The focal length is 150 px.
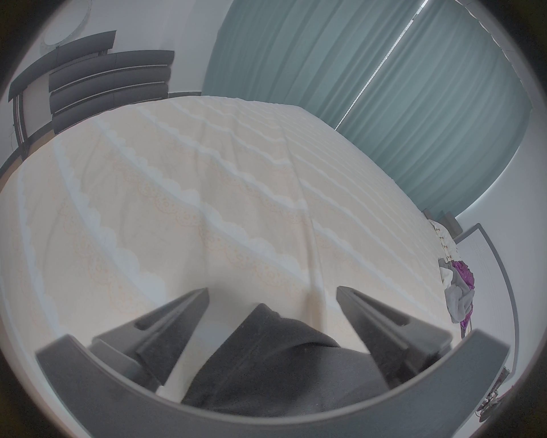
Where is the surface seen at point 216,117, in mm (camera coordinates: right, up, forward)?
(-116, 208, 256)

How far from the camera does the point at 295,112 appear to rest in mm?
685

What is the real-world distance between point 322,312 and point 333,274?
0.047 meters

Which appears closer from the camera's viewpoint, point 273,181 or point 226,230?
point 226,230

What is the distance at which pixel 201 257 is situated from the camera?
0.103 m

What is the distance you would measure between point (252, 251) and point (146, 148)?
18.3 cm

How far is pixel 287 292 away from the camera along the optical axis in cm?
11.5

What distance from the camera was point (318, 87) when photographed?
999 millimetres

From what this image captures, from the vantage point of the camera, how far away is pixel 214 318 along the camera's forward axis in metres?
0.083

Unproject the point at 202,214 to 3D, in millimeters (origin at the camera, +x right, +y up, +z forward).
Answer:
(-64, 4, 125)

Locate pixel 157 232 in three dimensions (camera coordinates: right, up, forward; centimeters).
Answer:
(-9.1, -1.1, 9.8)

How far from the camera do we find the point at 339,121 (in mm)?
1073

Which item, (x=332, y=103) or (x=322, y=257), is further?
(x=332, y=103)

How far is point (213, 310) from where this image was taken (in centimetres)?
8.6

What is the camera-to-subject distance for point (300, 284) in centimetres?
12.5

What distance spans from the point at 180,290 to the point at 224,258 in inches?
1.59

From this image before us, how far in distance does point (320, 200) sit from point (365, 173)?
0.414 meters

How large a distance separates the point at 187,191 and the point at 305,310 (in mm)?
155

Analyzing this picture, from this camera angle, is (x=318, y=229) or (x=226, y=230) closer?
(x=226, y=230)

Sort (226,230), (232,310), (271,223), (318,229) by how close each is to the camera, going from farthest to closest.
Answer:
1. (318,229)
2. (271,223)
3. (226,230)
4. (232,310)

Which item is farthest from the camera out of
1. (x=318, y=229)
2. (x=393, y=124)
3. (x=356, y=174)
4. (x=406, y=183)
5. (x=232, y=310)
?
(x=406, y=183)

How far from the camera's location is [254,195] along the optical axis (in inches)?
6.59

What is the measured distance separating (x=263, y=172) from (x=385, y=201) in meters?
0.446
